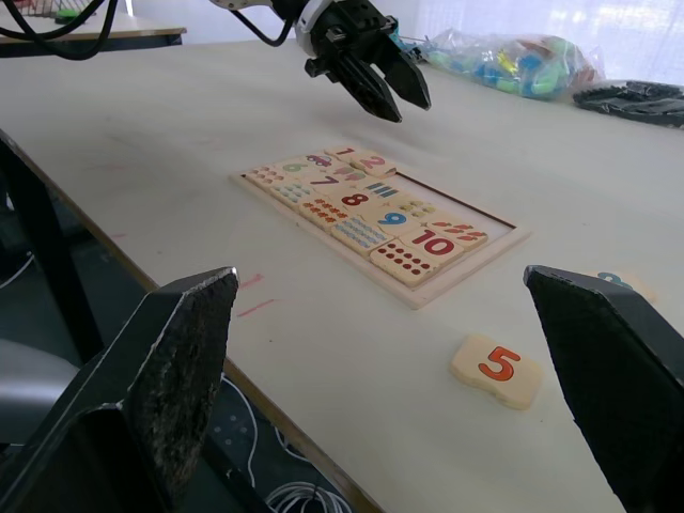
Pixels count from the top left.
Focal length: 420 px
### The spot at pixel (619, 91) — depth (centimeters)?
57.8 cm

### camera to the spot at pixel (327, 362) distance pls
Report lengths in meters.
0.191 m

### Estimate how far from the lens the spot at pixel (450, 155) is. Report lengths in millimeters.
411 mm

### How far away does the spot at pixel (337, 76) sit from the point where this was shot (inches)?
14.1 in

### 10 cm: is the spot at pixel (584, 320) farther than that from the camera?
Nope

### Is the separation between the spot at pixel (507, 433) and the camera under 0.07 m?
Nope

